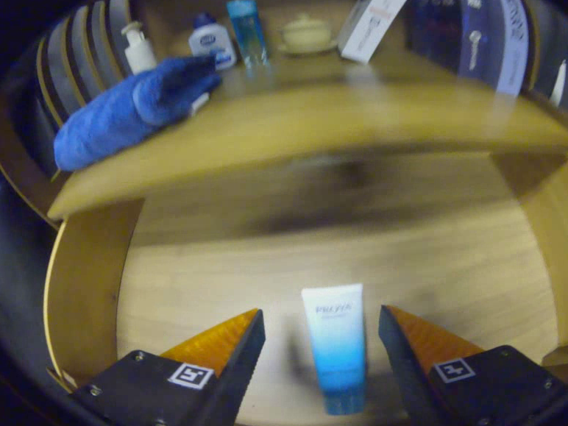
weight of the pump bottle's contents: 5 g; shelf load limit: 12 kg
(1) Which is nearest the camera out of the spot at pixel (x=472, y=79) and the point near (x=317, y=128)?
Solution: Out of the spot at pixel (x=472, y=79) and the point near (x=317, y=128), closest to the camera is the point near (x=317, y=128).
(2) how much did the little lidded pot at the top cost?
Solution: i can't tell its price from the photo.
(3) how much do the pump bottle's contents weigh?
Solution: the pump bottle's contents weigh 5 g.
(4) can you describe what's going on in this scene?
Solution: a two-fingered gripper with orange pads is reaching into an open wooden drawer or compartment, with a single white and blue item between its fingers. above it is a wooden surface holding a folded cloth, some bottles, a small lidded pot and a few boxes.
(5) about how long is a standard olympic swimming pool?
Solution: an olympic swimming pool is 50 metres long.
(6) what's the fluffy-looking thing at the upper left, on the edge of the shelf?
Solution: a blue towel
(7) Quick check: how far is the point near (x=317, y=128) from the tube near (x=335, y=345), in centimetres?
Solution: The distance from the point near (x=317, y=128) to the tube near (x=335, y=345) is 17.3 cm.
